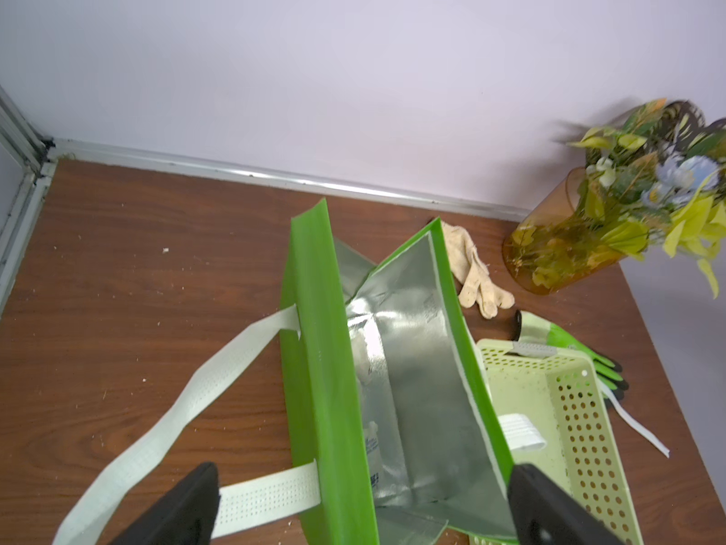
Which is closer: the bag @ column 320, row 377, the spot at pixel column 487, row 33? bag @ column 320, row 377
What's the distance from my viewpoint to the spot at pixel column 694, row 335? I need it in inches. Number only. 24.9
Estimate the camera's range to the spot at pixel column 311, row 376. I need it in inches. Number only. 7.2
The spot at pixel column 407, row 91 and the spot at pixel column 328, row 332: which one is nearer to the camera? spot at pixel column 328, row 332
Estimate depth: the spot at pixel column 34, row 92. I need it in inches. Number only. 17.0
